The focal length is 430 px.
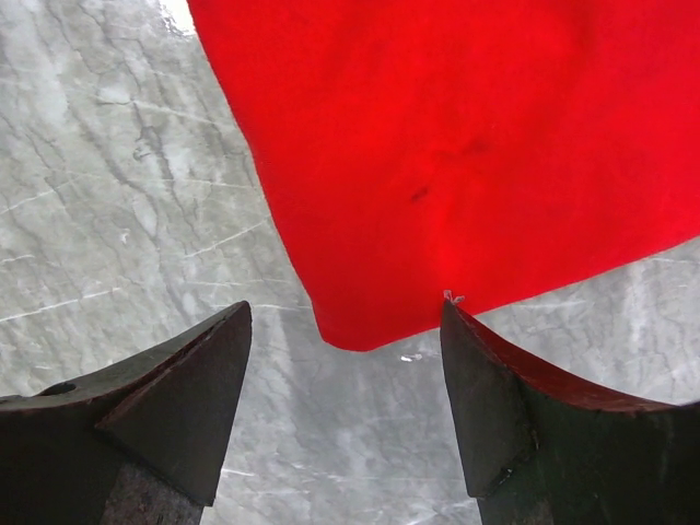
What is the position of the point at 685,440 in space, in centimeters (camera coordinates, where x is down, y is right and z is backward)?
(1.7, 3.2, -4.1)

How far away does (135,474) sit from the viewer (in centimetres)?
7.4

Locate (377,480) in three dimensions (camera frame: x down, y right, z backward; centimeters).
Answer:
(10.8, 0.9, -21.0)

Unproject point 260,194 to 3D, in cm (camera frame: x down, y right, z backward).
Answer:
(-2.5, -3.7, -16.1)

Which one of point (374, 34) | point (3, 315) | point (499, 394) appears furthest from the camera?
point (3, 315)

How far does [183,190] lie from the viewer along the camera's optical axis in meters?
0.160

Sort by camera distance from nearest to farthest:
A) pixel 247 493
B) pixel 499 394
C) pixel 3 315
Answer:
pixel 499 394, pixel 3 315, pixel 247 493

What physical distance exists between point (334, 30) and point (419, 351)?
4.98 inches

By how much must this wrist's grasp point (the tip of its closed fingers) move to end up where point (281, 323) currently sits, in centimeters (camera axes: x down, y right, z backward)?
(0.8, -2.7, -3.0)

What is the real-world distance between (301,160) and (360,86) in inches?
1.11

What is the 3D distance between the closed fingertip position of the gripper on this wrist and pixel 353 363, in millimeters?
46

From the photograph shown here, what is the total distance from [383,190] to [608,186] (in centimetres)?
7.5

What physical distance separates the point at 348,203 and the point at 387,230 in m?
0.016

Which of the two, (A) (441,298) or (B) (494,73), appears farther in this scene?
(A) (441,298)

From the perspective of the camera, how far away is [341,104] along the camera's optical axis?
0.128 metres

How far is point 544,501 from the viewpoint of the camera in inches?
2.72

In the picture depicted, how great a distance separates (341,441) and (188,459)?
0.380 ft

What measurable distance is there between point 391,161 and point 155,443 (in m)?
0.099

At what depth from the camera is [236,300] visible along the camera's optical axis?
17.5 cm

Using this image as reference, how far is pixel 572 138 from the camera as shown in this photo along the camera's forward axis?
0.445 ft

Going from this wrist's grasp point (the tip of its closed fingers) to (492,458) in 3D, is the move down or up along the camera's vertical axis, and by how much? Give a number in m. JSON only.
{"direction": "down", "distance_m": 0.023}

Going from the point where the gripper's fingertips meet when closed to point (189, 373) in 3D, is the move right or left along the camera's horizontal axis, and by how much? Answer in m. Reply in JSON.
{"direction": "left", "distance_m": 0.033}

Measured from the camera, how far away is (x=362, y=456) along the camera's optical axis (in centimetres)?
20.4

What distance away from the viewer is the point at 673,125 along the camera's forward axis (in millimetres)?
134

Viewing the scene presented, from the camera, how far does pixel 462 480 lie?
0.210m

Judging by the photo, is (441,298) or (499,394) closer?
(499,394)

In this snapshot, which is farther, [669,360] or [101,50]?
[669,360]
